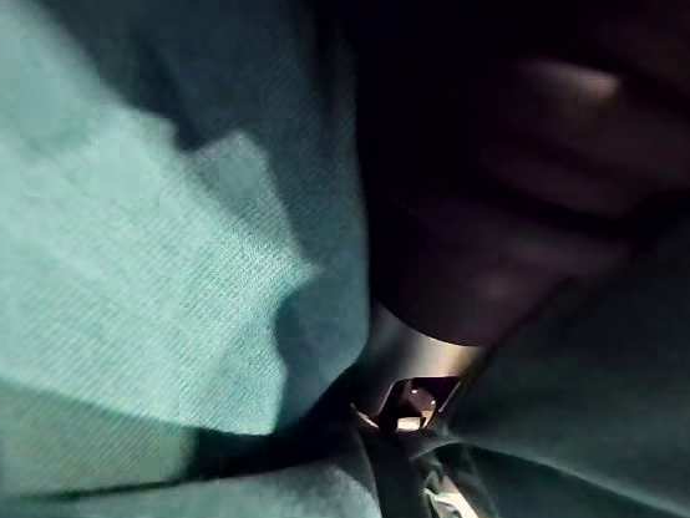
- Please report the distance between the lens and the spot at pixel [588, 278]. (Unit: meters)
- 0.072 m
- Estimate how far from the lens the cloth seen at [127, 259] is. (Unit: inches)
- 2.1 in
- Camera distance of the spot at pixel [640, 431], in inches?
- 3.0 in
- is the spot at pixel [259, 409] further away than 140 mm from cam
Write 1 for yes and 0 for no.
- 0
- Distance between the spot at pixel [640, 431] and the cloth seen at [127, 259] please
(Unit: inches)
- 4.0 in
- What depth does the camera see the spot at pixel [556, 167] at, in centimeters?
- 6.9 cm
